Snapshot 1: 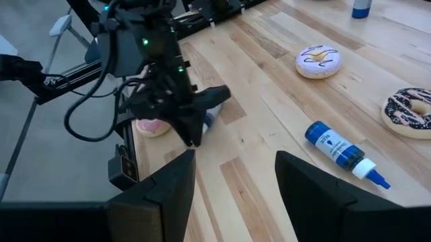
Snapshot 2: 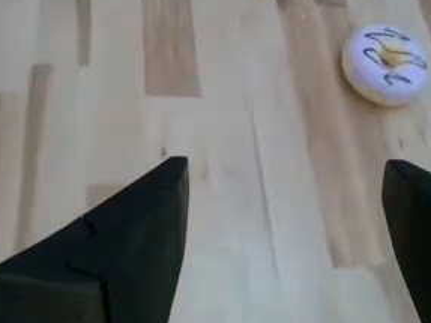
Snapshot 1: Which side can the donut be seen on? right
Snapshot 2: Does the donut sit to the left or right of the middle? right
